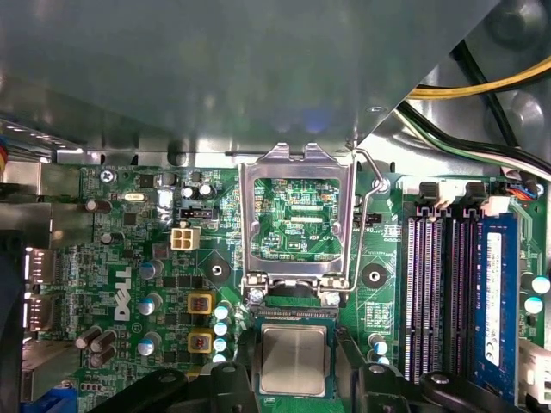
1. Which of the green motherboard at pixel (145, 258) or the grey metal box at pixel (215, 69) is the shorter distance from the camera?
The grey metal box
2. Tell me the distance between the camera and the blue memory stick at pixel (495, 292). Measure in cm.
13.9 cm
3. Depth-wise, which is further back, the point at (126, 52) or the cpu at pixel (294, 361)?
The cpu at pixel (294, 361)
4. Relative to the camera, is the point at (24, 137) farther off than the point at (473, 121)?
No
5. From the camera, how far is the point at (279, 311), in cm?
15.7 cm
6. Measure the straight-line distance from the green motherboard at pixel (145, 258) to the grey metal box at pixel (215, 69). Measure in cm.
11.8 cm
